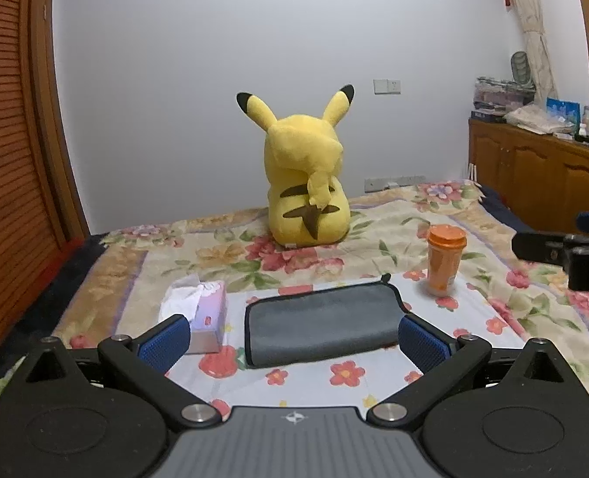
Between the floral bedspread at (381, 242) and the orange cup at (444, 259), the one closer to the camera is the orange cup.
Of the tissue box at (202, 311) and the spot at (360, 370), the camera is farther from the tissue box at (202, 311).
Out of the grey towel at (323, 324) and the wooden cabinet at (555, 176), closest to the camera is the grey towel.
The z-distance from the camera to the spot at (483, 118) is one hundred seventy centimetres.
Between the yellow plush toy at (307, 185) and the spot at (71, 179), the one lying at greater depth is the spot at (71, 179).
The spot at (53, 259) lies at roughly seventy-nine centimetres from the camera.
